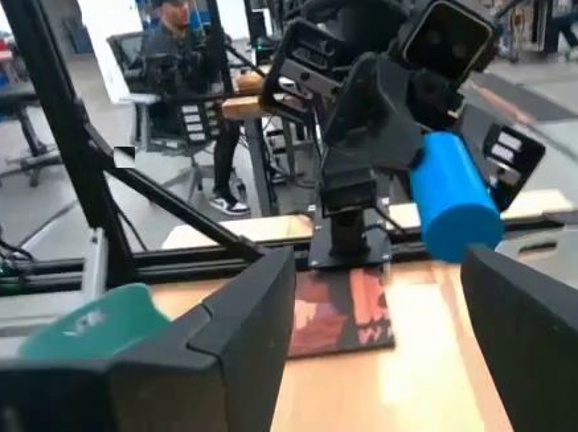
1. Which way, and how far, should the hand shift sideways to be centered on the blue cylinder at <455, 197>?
31 millimetres right.
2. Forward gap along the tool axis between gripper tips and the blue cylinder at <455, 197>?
~55 millimetres.
